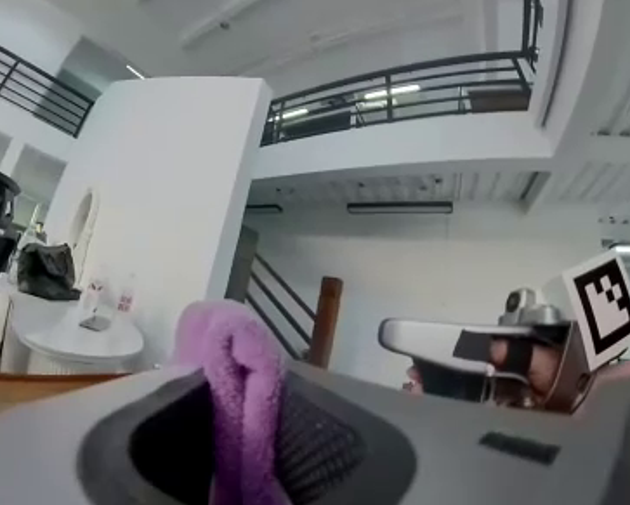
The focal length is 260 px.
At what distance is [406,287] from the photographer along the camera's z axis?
333.3 centimetres

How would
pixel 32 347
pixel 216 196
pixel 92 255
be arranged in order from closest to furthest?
pixel 32 347
pixel 216 196
pixel 92 255

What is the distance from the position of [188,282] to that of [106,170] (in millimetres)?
1569

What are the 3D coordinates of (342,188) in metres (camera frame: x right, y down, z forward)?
(0.363, -0.797, 3.302)

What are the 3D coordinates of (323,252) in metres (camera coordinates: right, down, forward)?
(0.124, 0.001, 3.764)

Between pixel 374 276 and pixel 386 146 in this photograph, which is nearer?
pixel 386 146

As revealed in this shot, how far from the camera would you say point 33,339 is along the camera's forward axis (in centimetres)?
35.8

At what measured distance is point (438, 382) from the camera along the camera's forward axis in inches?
8.32

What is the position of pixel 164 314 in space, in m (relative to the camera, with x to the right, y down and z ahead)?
(-0.593, 0.267, 0.924)

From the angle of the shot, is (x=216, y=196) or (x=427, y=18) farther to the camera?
(x=427, y=18)

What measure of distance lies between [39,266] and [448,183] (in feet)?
11.378

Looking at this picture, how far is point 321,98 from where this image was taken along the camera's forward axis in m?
2.962

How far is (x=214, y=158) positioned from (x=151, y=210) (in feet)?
1.505

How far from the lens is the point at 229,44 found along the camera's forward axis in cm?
384.6

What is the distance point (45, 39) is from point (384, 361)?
6.604 m

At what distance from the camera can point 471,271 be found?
3.104 meters

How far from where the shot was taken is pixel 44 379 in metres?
0.342

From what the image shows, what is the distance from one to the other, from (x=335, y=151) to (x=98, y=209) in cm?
219.9

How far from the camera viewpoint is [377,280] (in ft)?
11.389

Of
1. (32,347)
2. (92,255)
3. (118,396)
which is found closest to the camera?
(118,396)

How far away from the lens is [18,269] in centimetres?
60.1

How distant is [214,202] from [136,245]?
0.559m

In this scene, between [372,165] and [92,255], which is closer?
[92,255]
